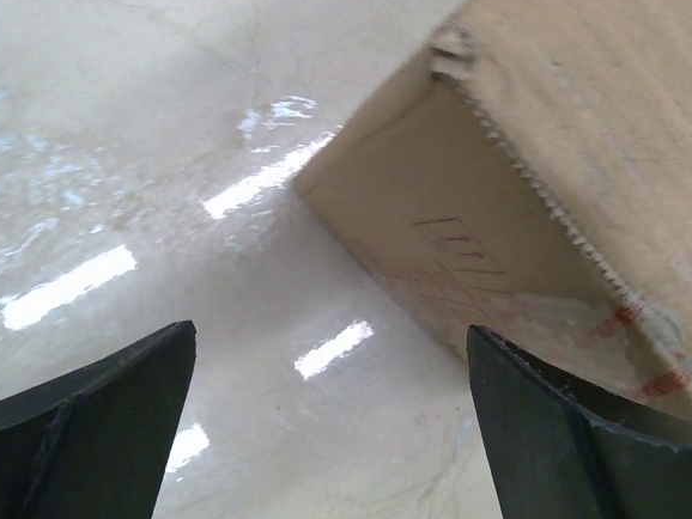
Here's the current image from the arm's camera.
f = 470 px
The point at column 281, row 46 has a depth from the camera of 0.262 m.
Seen from the camera, the point at column 138, row 455 lies at a depth of 0.109 m.
The range from the camera to the point at column 466, row 427 is 0.297 m.
The estimated distance from the point at column 590, row 90 to the point at column 612, row 61 is 0.008 m.
The depth of the point at column 134, row 459 is 0.108 m.
The depth of the point at column 612, row 61 is 0.092 m.
Looking through the camera, the point at column 584, row 233 is about 0.092 m away.
